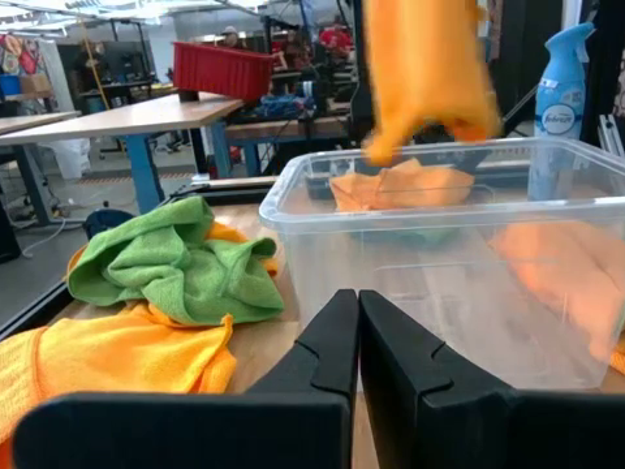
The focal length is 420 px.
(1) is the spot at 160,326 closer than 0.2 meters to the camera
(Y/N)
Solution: N
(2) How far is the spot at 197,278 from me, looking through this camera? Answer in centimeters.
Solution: roughly 42.9 centimeters
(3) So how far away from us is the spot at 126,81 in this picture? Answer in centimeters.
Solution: roughly 506.1 centimeters
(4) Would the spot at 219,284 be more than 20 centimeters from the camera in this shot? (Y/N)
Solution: Y
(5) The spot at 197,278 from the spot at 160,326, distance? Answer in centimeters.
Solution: roughly 5.9 centimeters
